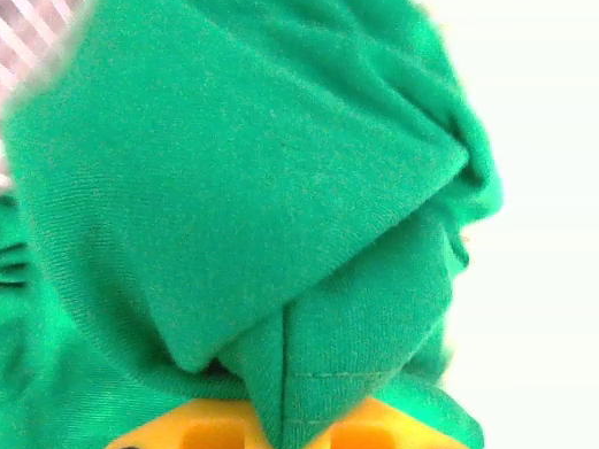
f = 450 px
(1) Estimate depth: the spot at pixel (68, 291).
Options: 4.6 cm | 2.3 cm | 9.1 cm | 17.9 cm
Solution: 9.1 cm
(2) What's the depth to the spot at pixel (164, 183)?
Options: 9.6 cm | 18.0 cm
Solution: 9.6 cm
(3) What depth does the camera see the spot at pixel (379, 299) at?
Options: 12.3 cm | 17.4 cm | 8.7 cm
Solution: 8.7 cm
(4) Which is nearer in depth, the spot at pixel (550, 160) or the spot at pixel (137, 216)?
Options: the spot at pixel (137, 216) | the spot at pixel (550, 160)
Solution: the spot at pixel (137, 216)
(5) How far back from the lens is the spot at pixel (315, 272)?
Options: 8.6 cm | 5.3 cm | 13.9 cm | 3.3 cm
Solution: 8.6 cm
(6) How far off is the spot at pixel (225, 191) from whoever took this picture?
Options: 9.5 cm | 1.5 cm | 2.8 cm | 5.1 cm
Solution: 9.5 cm
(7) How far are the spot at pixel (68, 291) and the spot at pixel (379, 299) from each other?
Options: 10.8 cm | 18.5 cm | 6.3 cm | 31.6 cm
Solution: 6.3 cm
